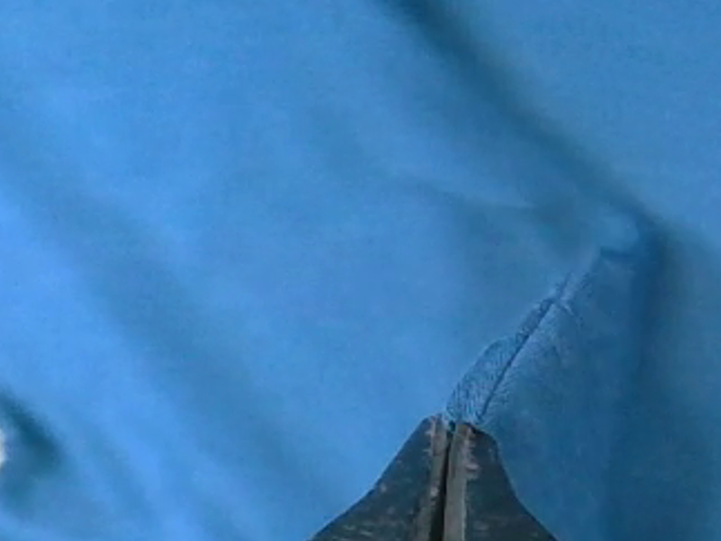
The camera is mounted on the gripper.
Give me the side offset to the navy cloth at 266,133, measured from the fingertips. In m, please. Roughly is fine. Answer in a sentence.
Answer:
The arm's lateral step to align the jaws with the navy cloth at 266,133 is 0.04 metres to the left.
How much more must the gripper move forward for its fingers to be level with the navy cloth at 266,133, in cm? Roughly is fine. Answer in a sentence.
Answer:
The approach depth from the fingertips to the navy cloth at 266,133 is about 8 centimetres.
